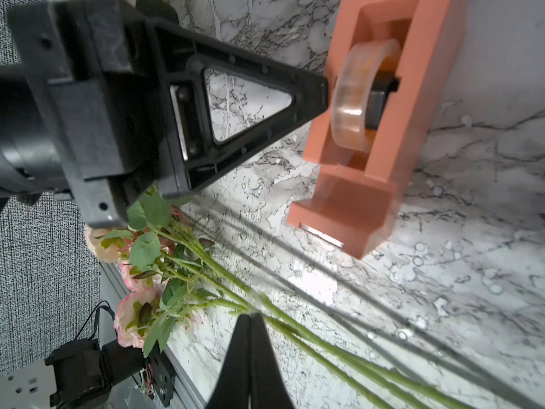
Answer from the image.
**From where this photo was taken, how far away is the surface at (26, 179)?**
Roughly 8.4 centimetres from the viewpoint.

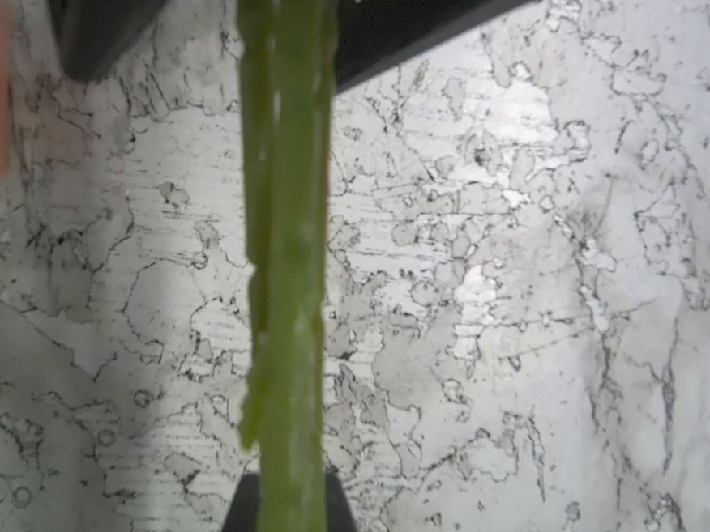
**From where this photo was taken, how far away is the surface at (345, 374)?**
Roughly 16.6 centimetres from the viewpoint.

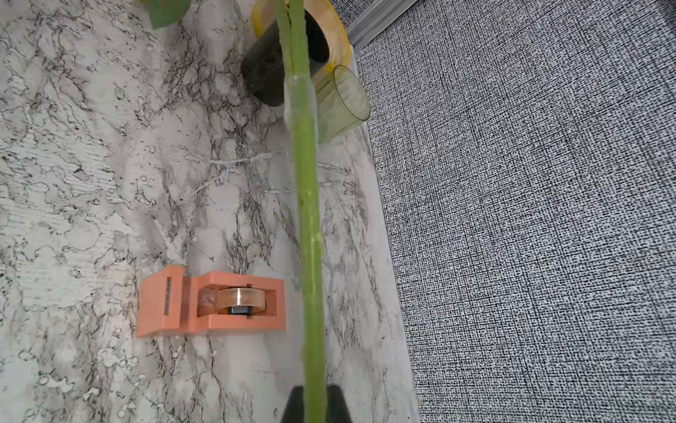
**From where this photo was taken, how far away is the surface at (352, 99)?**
Roughly 49.0 centimetres from the viewpoint.

